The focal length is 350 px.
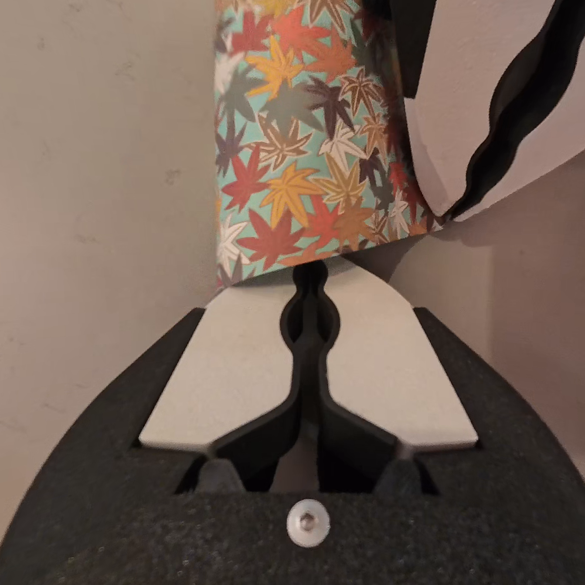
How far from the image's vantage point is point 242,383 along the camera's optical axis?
0.247ft

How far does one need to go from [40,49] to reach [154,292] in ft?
0.425

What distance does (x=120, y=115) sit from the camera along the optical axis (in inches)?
6.33

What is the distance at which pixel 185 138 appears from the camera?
15.7cm

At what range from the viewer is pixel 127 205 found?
0.512ft

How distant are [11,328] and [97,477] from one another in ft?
0.414

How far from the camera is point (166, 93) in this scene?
16.0 cm

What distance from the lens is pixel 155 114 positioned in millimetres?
159

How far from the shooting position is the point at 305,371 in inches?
5.62

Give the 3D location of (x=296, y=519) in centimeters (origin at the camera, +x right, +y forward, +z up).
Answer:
(0.1, 5.2, -3.3)

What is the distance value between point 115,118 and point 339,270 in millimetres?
129

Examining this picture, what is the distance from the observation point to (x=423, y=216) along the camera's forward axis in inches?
5.30

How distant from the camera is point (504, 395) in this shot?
70mm

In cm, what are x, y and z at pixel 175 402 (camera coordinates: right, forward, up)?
(-2.3, 7.2, -2.2)

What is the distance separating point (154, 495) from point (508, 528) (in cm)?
5.4

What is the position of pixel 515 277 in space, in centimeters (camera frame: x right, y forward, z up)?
(9.2, 13.9, 0.7)
